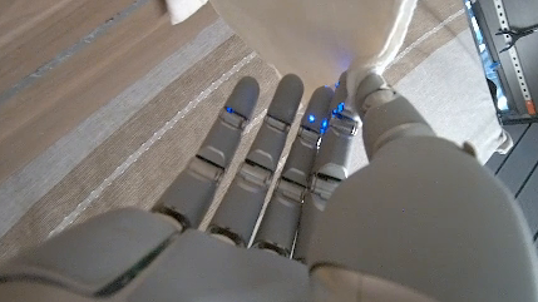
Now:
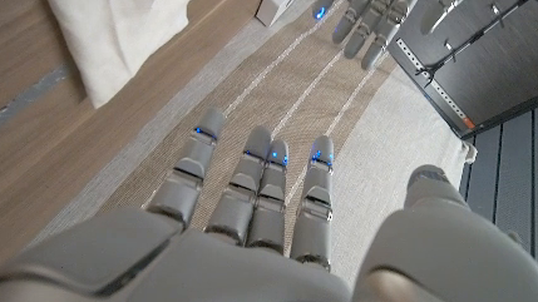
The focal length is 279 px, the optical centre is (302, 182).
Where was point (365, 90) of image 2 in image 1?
[422, 47]
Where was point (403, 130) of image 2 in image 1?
[444, 101]
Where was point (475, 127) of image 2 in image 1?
[536, 114]
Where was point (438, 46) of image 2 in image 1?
[535, 8]
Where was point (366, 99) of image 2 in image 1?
[419, 58]
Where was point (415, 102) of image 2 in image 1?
[471, 74]
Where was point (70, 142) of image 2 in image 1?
[146, 41]
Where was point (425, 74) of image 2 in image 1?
[507, 37]
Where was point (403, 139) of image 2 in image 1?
[440, 110]
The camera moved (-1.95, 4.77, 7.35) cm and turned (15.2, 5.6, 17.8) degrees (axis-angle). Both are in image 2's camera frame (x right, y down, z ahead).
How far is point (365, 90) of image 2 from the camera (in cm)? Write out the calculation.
In image 1: (422, 47)
Lens distortion: small, but non-square pixels can throw off triangulation
Depth: about 87.2 cm
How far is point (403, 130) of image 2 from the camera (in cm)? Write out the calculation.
In image 1: (444, 101)
Lens distortion: small, but non-square pixels can throw off triangulation
Depth: about 90.1 cm
